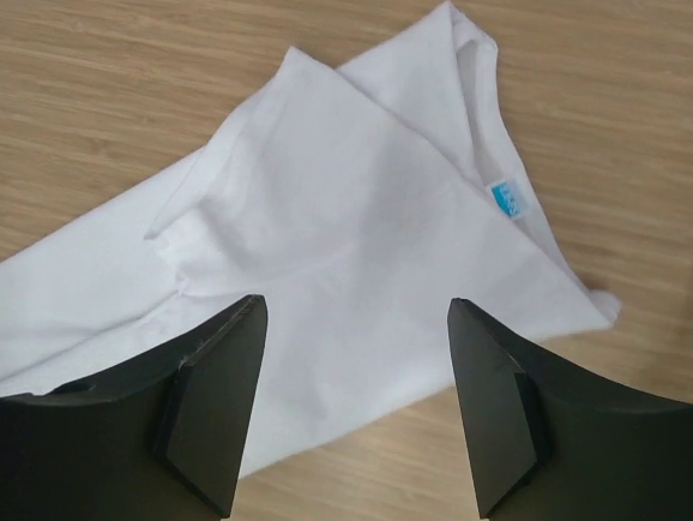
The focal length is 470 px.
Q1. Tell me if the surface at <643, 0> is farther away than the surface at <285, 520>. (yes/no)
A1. no

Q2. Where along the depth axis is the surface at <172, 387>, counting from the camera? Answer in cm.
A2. 8.1

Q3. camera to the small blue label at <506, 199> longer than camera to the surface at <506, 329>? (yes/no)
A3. yes

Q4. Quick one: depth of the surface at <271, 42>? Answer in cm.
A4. 29.4

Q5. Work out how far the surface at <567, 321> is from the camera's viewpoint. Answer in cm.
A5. 26.6

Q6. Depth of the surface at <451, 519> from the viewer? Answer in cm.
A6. 28.2

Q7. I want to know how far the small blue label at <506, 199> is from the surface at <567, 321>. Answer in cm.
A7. 7.8

